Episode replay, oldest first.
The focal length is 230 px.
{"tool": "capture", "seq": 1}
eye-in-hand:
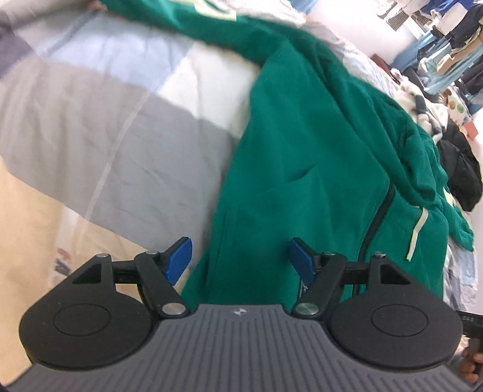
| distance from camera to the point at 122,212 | 175 millimeters. |
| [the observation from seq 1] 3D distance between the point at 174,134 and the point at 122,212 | 100 millimeters. |
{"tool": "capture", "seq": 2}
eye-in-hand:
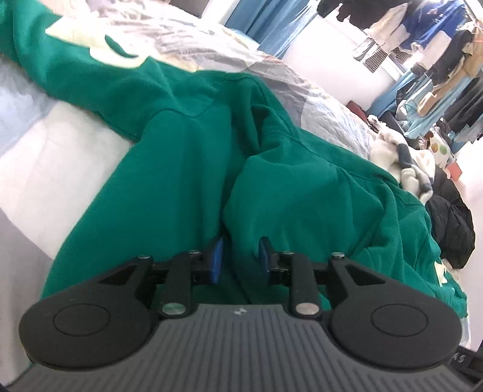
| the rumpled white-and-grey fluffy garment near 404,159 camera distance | 514 millimeters. |
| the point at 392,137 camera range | 566 millimeters. |
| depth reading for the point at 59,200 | 150 millimeters. |
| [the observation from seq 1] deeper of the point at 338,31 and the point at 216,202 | The point at 338,31. |
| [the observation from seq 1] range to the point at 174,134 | 230 millimeters. |
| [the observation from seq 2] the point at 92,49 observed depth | 246 millimeters. |
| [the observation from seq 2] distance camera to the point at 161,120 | 196 millimeters. |
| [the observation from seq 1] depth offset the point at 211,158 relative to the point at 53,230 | 97 millimeters. |
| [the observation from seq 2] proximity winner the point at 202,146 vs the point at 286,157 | The point at 202,146. |
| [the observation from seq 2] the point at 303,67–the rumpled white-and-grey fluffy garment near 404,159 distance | 1716 millimeters. |
